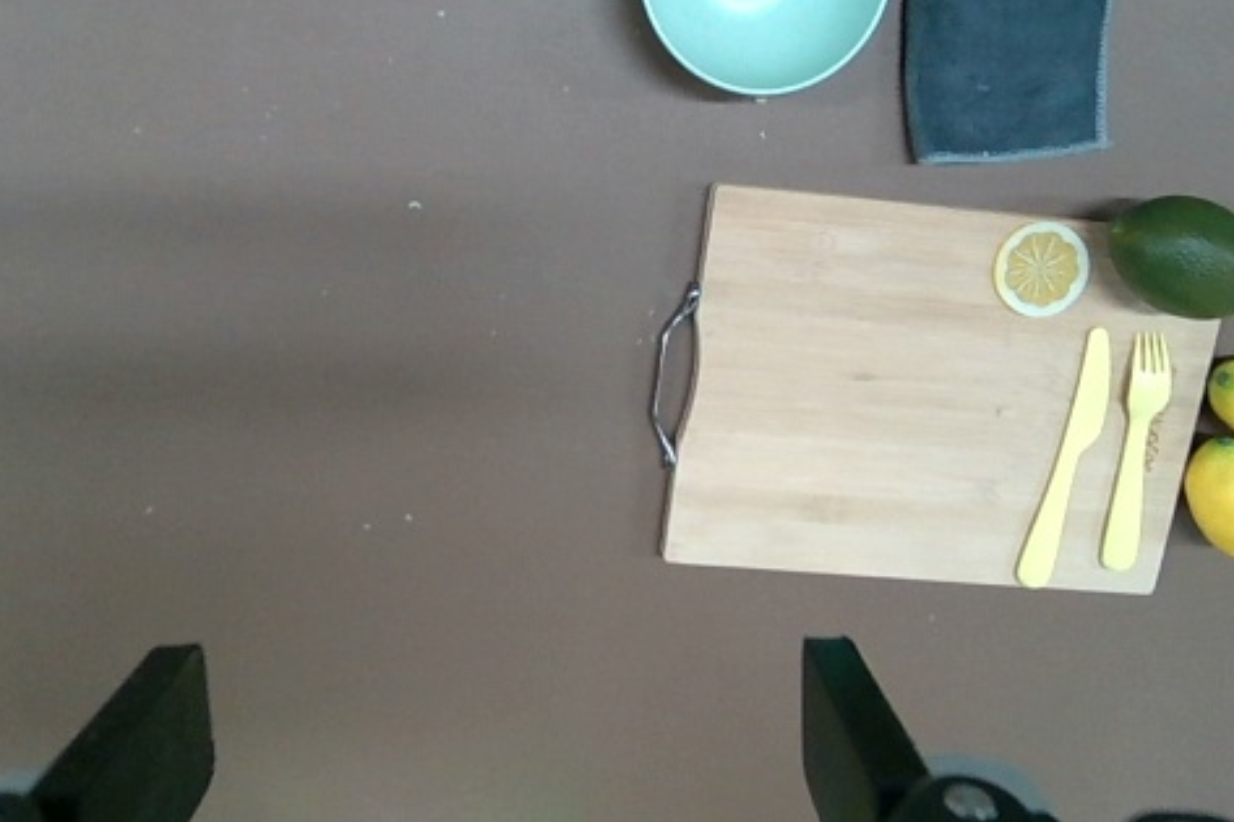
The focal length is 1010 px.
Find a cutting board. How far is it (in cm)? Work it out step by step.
Position in the image: (896, 392)
Opposite edges: (690, 372), (1196, 424)
Span in pixels = sqrt((1196 - 690)**2 + (424 - 372)**2) = 509 px
Real span ~ 32.8 cm
Depth = focal length * real span / span in pixels = 1010 * 32.8 / 509 = 65.1 cm
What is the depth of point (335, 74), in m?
0.562
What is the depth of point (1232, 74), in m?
0.599
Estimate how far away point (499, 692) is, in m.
0.649
